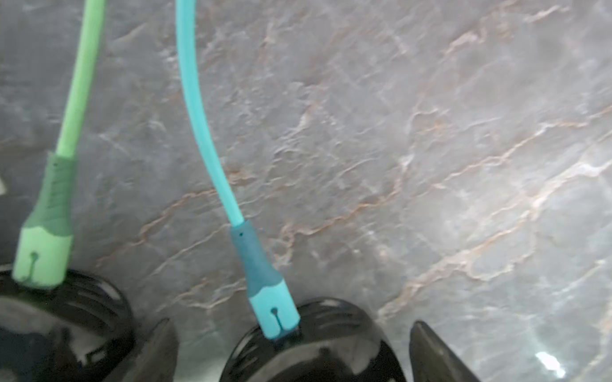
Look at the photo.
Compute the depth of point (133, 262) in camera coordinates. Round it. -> Depth: 9cm.
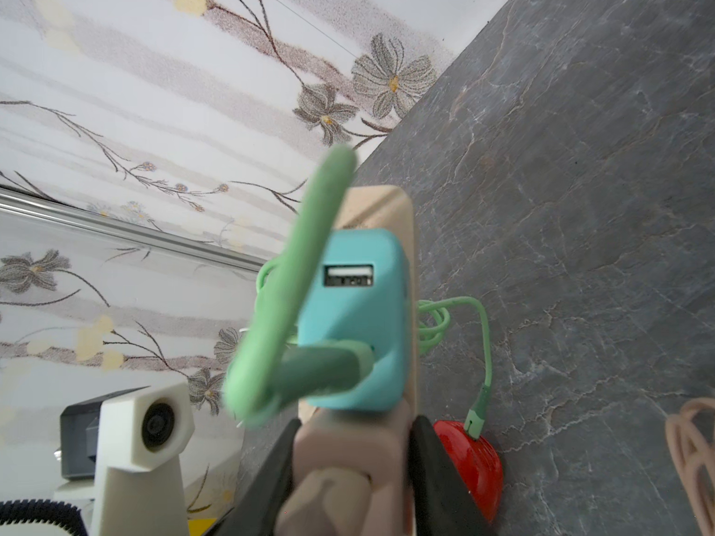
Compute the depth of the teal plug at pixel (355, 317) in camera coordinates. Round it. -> Depth: 8cm.
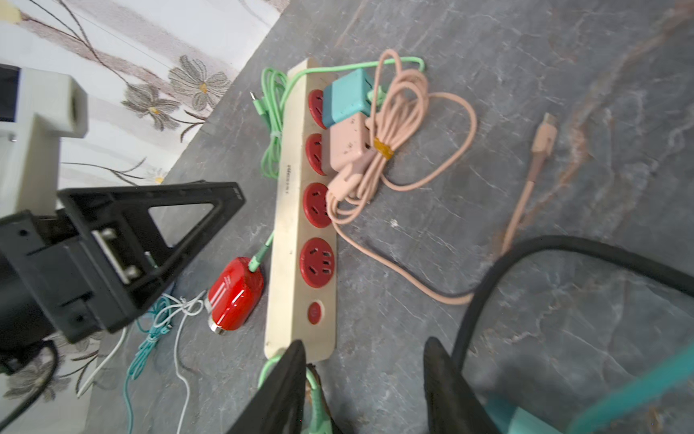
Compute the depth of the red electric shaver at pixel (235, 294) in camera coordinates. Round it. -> Depth: 28cm.
